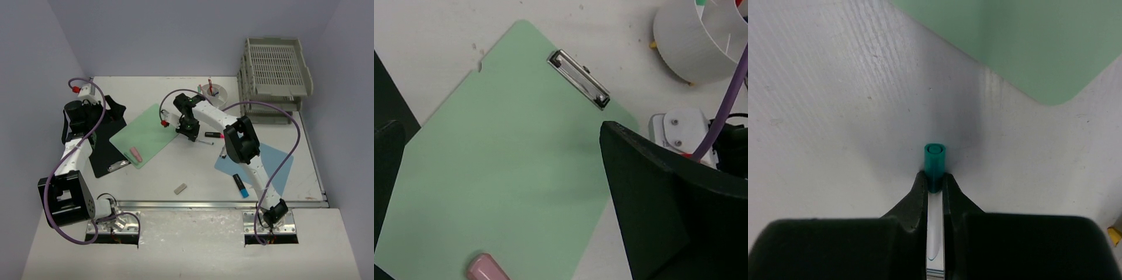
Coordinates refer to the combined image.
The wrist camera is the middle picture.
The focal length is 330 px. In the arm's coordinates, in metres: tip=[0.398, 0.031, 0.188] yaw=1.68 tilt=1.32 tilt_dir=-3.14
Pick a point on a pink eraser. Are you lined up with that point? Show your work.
Pink eraser: at (487, 272)
Going straight down, the gripper lands at: (431, 182)
Error right in the image ≈ 0.055 m
Error up in the image ≈ -0.078 m
Image right, in the arm's axes = (cos(yaw), sin(yaw)) = (cos(1.68), sin(1.68)) = (-0.109, 0.994)
Image up, in the arm's axes = (-sin(yaw), cos(yaw)) = (-0.994, -0.109)
Move = error right * image right + error up * image up = 0.055 * (-0.109, 0.994) + (-0.078) * (-0.994, -0.109) = (0.072, 0.063) m
Target = tip + move = (0.398, 0.031) + (0.072, 0.063) = (0.470, 0.094) m
Length of the move = sqrt(0.072^2 + 0.063^2) = 0.096 m
Lined up (within 0.02 m)? 0.096 >= 0.02, so no
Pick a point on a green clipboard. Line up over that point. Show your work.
Green clipboard: at (520, 164)
Going straight down, the gripper lands at: (431, 182)
Error right in the image ≈ 0.093 m
Error up in the image ≈ 0.025 m
Image right, in the arm's axes = (cos(yaw), sin(yaw)) = (cos(1.68), sin(1.68)) = (-0.109, 0.994)
Image up, in the arm's axes = (-sin(yaw), cos(yaw)) = (-0.994, -0.109)
Move = error right * image right + error up * image up = 0.093 * (-0.109, 0.994) + 0.025 * (-0.994, -0.109) = (-0.035, 0.090) m
Target = tip + move = (0.398, 0.031) + (-0.035, 0.090) = (0.363, 0.121) m
Length of the move = sqrt((-0.035)^2 + 0.090^2) = 0.097 m
Lined up before the move (within 0.02 m)? 0.097 >= 0.02, so no
